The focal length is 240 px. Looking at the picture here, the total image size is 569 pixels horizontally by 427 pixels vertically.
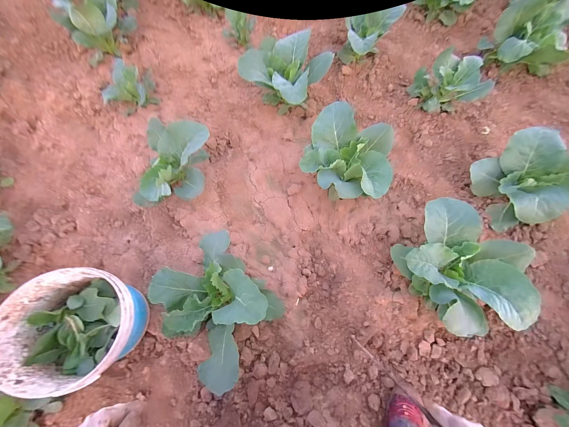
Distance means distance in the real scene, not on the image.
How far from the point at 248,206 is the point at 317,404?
22.15 inches

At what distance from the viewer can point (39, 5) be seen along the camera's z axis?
122.3cm

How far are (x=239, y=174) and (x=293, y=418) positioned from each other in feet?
2.271

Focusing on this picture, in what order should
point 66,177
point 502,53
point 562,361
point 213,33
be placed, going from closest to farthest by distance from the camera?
point 562,361
point 66,177
point 502,53
point 213,33

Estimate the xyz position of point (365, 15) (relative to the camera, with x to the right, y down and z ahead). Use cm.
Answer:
(33.4, -81.3, 98.0)

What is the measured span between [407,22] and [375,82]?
0.526 meters

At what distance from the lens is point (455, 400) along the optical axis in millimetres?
580

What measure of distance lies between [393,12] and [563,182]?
826mm

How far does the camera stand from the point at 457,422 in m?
0.350

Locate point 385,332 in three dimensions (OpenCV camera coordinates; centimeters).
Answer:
(26.7, 31.7, 63.5)

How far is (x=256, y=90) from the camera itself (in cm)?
100.1

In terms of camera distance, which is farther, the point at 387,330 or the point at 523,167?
the point at 523,167

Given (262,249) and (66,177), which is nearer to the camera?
(262,249)

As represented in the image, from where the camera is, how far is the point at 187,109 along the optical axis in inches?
37.51

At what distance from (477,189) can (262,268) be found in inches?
28.09

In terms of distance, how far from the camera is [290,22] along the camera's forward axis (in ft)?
3.902

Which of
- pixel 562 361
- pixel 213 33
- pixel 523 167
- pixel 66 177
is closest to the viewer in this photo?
pixel 562 361

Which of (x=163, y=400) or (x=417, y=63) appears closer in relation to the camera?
(x=163, y=400)

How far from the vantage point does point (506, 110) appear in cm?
98.0

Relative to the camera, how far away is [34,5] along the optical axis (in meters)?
1.227

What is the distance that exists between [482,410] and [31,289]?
1026mm

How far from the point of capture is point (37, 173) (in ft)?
2.636

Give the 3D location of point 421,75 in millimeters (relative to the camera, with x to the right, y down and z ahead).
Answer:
(519, -521, 903)
